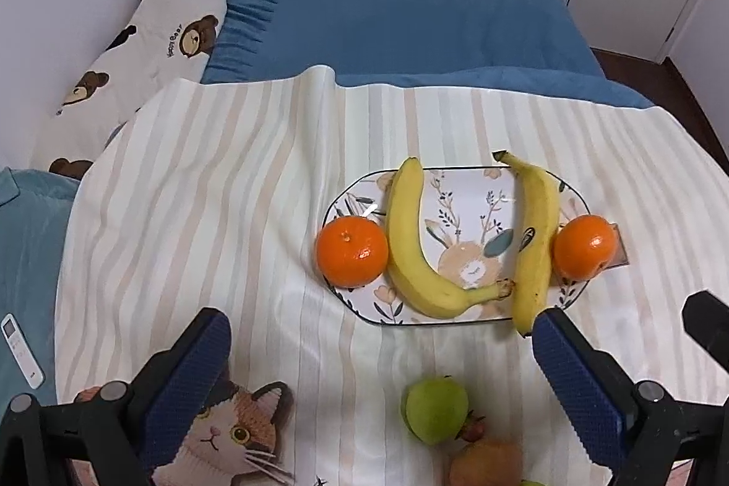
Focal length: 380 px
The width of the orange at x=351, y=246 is 2.4 in.
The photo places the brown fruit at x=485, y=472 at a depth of 9.3 in.
